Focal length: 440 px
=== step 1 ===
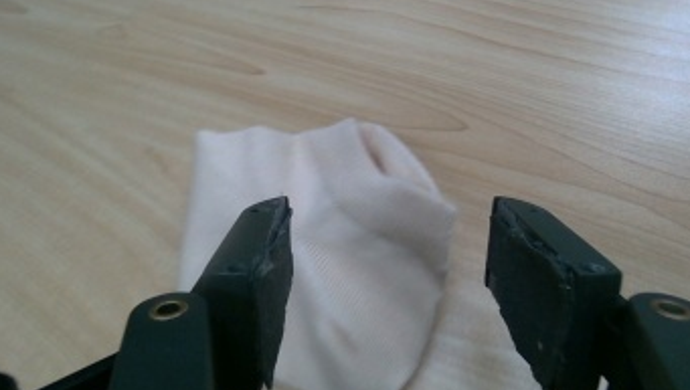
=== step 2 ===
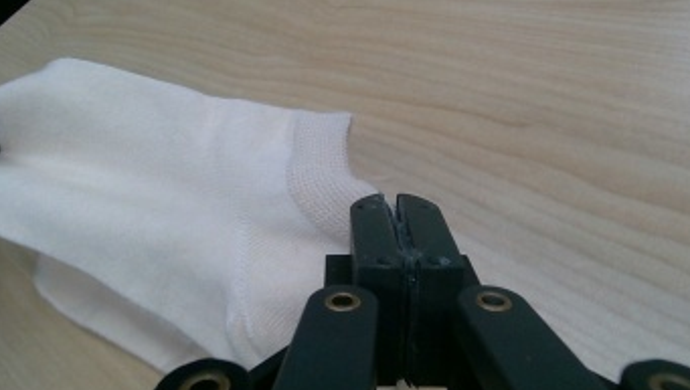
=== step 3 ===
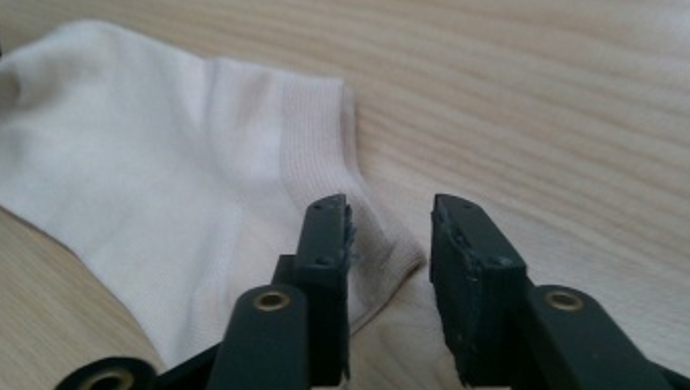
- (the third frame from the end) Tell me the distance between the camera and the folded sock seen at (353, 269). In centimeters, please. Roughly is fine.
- About 13 cm.
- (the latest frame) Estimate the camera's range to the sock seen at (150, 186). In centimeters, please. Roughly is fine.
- About 15 cm.
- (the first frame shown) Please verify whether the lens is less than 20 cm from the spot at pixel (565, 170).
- Yes.
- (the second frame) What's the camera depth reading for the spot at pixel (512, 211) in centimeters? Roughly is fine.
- About 17 cm.
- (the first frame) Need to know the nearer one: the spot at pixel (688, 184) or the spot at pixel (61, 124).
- The spot at pixel (688, 184).
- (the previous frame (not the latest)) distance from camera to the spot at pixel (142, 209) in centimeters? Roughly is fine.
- About 14 cm.
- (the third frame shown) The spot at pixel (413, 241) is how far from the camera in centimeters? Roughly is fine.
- About 10 cm.
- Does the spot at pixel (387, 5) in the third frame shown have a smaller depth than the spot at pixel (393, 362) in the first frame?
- No.
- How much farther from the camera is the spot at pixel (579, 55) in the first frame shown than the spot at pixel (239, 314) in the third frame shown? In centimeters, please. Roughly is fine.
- 12 cm.
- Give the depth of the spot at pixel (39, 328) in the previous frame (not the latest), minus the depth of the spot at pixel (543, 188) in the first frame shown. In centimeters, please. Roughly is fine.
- 6 cm.
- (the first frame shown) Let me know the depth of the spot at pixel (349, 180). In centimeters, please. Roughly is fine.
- About 13 cm.
